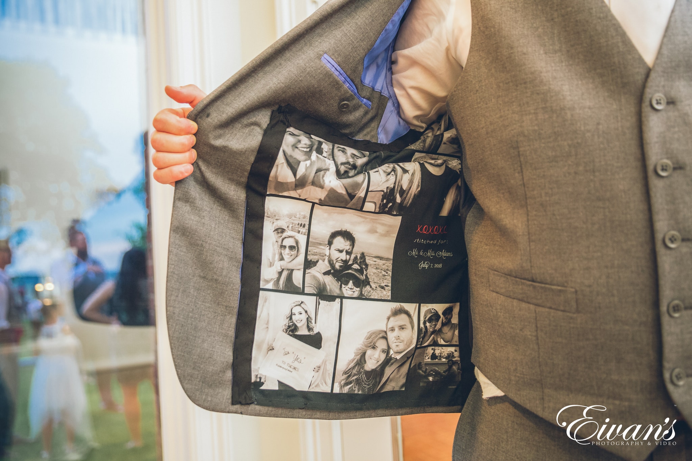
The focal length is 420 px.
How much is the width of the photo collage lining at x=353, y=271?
About 26 cm.

